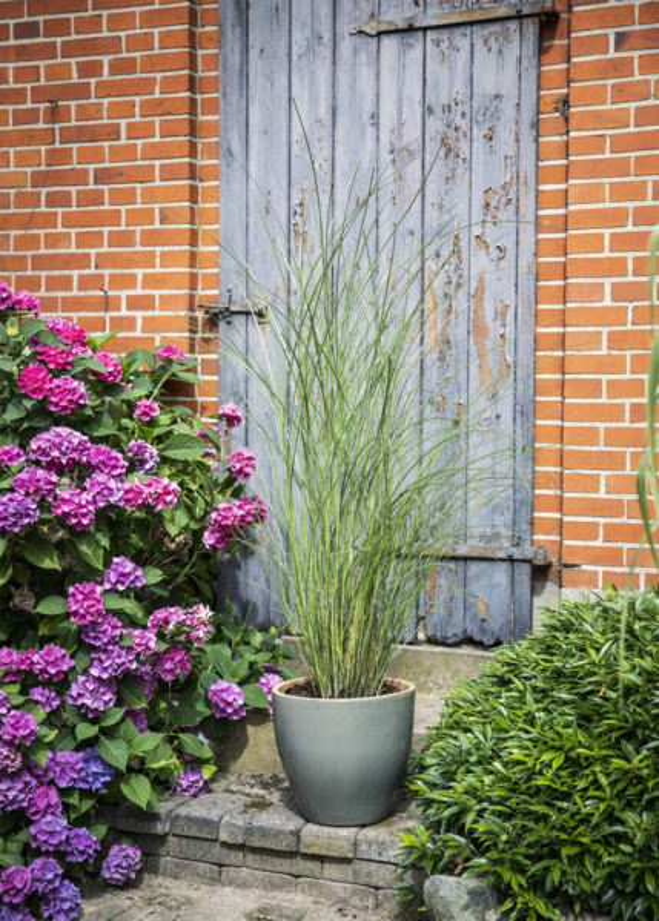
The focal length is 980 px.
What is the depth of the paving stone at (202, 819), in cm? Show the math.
Endpoints: (170, 832), (243, 800)
Actual span ~ 21.7 cm
Apparent span = sqrt((243 - 170)**2 + (832 - 800)**2) = 80 px
Depth = focal length * actual span / apparent span = 980 * 21.7 / 80 = 265.8 cm
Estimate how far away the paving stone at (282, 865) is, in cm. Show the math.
Endpoints: (243, 856), (321, 868)
Actual span ~ 20.6 cm
Apparent span = sqrt((321 - 243)**2 + (868 - 856)**2) = 79 px
Depth = focal length * actual span / apparent span = 980 * 20.6 / 79 = 255.5 cm
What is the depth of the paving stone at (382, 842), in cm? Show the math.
Endpoints: (355, 857), (415, 820)
Actual span ~ 17.7 cm
Apparent span = sqrt((415 - 355)**2 + (857 - 820)**2) = 70 px
Depth = focal length * actual span / apparent span = 980 * 17.7 / 70 = 247.8 cm
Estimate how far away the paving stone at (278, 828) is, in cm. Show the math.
Endpoints: (245, 825), (304, 825)
Actual span ~ 15.3 cm
Apparent span = 304 - 245 = 59 px
Depth = focal length * actual span / apparent span = 980 * 15.3 / 59 = 254.1 cm
